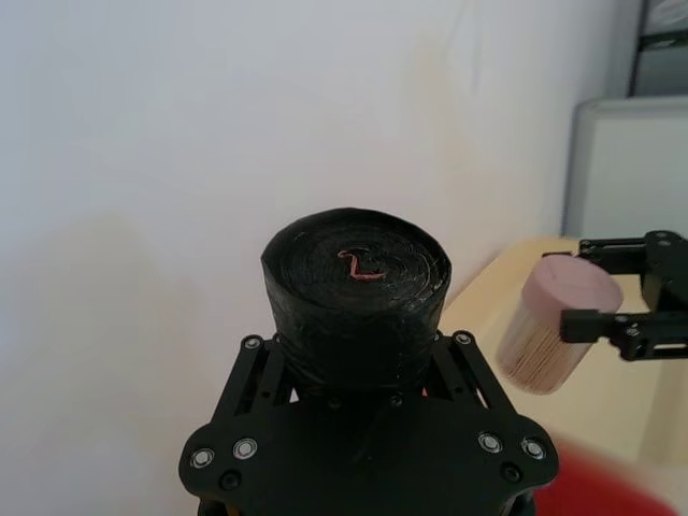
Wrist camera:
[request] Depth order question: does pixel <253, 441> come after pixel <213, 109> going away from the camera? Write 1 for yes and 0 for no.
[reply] 0
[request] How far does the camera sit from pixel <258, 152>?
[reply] Along the camera's viewing axis, pixel <258, 152> is 10.3 inches out.
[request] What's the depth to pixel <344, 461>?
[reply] By my estimate, pixel <344, 461> is 4.2 inches from the camera.
